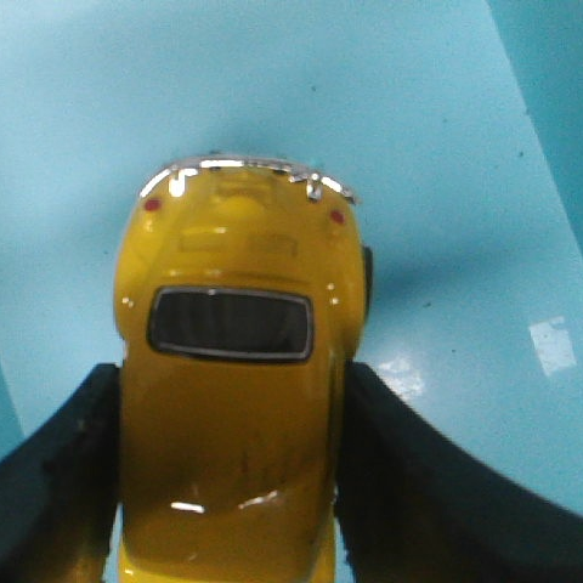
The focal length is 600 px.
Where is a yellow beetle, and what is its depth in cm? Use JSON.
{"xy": [243, 286], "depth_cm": 10.0}
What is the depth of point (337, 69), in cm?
21.8
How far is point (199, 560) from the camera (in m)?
0.09
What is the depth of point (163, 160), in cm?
22.6
